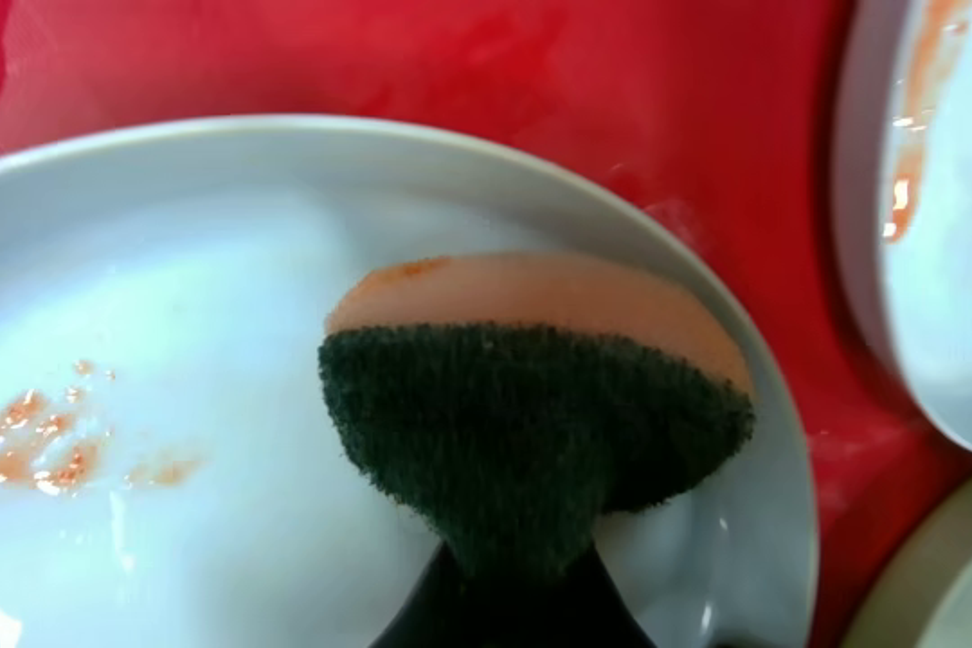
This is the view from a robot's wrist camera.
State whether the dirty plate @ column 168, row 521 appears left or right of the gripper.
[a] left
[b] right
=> [a] left
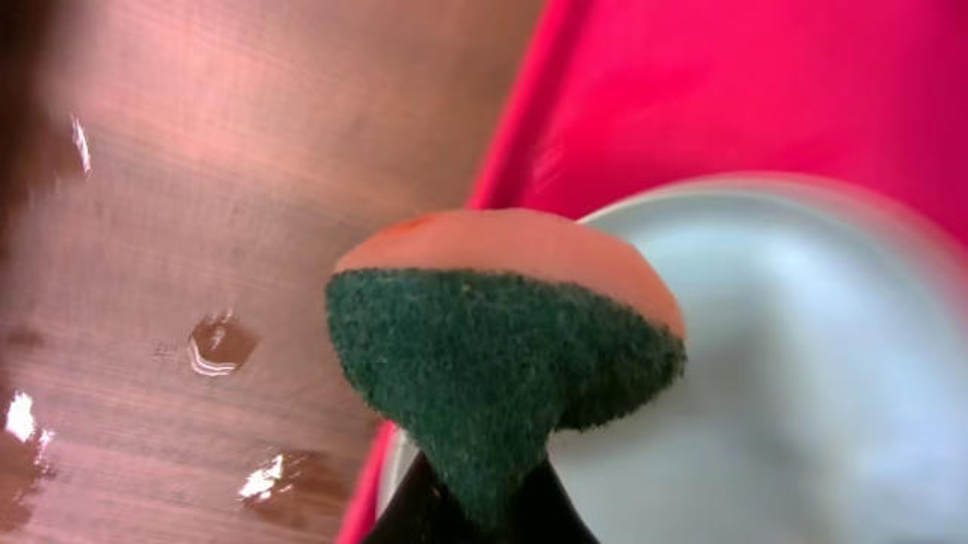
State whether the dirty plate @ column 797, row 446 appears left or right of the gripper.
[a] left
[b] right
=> [b] right
